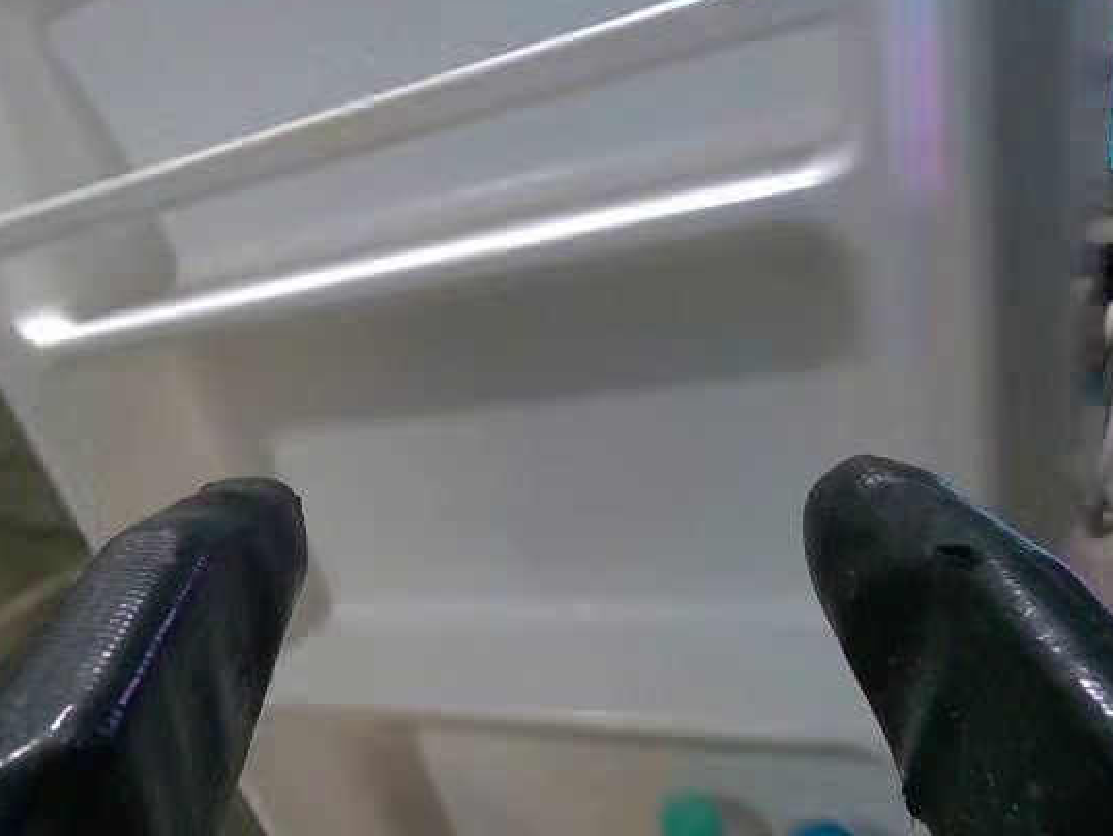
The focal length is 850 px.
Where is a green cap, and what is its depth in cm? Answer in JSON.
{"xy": [694, 818], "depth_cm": 42.1}
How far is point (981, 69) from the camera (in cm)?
19.7
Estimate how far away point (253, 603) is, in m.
0.084
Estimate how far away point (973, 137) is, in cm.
20.2
